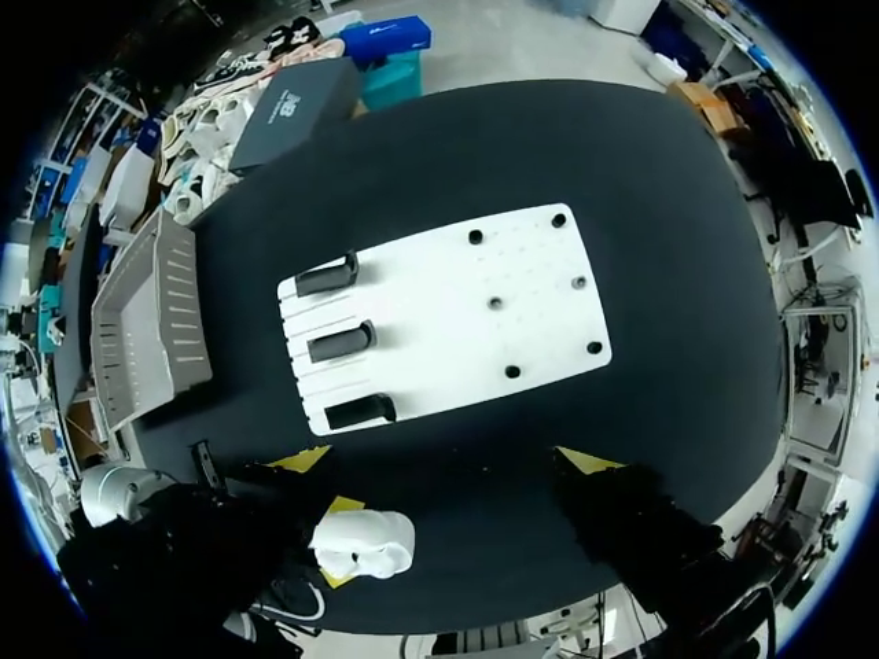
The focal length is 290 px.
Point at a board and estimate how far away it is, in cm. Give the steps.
Location: (453, 309)
Edge pixels: (420, 232), (465, 406)
Apparent span = √((465 - 420)² + (406 - 232)²) = 180 px
Real span ≈ 16.1 cm
Distance from the camera = focal length · real span / apparent span = 290 · 16.1 / 180 = 25.9 cm
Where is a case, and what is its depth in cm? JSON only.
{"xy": [366, 541], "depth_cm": 10.1}
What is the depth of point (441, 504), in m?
0.265
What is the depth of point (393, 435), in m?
0.264
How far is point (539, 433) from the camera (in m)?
0.256
